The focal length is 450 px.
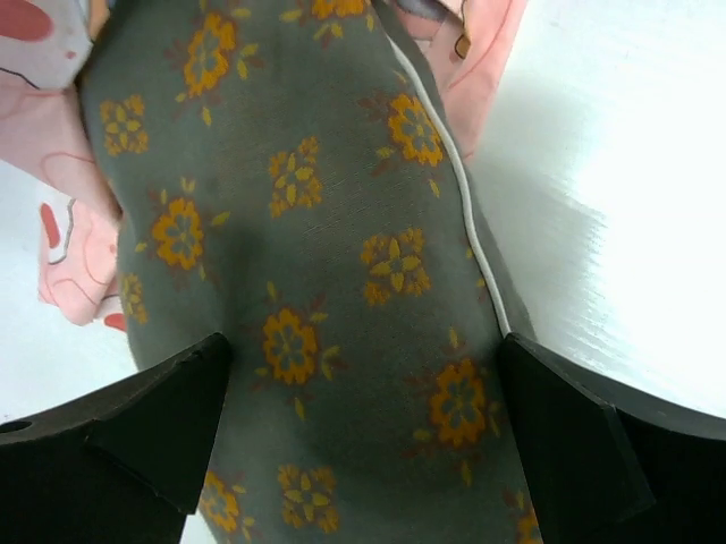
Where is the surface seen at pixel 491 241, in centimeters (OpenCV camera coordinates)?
(4.4, -1.1, 16.1)

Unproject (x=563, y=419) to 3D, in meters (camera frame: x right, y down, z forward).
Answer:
(0.044, 0.033, 0.101)

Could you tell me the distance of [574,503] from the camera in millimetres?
96

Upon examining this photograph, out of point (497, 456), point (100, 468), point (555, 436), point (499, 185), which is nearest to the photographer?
point (100, 468)

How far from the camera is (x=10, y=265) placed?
0.265m

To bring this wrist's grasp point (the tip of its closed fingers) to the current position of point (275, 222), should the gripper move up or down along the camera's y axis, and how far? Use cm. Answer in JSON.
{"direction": "up", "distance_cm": 3.9}

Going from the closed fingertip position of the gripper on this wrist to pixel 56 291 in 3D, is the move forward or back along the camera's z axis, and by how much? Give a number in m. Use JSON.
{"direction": "forward", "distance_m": 0.102}

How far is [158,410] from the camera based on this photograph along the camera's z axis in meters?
0.098

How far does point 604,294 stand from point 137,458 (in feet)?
0.507

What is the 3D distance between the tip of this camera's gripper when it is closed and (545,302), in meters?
0.072

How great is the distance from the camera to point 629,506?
0.076 meters

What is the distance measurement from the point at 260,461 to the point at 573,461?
100 mm

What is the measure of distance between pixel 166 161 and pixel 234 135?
0.031 m

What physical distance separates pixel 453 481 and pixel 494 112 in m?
0.127

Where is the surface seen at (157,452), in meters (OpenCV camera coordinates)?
(-0.047, 0.039, 0.097)

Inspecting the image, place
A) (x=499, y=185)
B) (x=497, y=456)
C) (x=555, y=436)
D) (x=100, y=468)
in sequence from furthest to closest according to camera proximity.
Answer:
(x=499, y=185) → (x=497, y=456) → (x=555, y=436) → (x=100, y=468)

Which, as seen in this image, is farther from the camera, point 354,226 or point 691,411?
point 354,226

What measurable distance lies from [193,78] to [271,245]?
6.3 cm

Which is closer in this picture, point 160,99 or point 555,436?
point 555,436

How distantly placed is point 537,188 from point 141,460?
14.7 cm

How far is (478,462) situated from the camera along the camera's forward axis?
5.29 inches

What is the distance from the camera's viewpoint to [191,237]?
0.156m

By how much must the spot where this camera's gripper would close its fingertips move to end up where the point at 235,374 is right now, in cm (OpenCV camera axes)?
(-4.5, 1.2, 0.6)

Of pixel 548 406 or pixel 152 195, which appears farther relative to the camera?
pixel 152 195

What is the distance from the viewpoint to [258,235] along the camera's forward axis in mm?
145

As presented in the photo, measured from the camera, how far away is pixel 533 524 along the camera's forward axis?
0.134 meters

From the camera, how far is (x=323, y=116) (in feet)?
0.450
